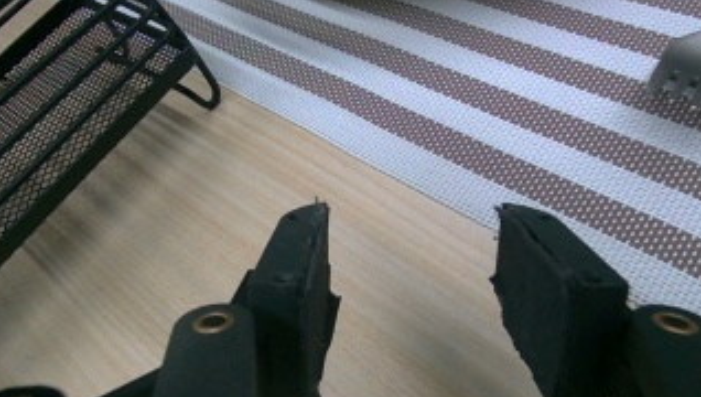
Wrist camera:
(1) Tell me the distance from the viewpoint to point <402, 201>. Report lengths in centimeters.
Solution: 15.5
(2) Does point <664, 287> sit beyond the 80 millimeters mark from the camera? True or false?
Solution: True
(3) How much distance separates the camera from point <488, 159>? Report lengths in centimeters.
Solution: 15.4
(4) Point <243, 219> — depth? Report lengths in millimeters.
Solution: 167
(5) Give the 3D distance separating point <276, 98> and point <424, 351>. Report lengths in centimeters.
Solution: 11.3
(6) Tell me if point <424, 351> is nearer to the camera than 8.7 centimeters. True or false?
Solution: False
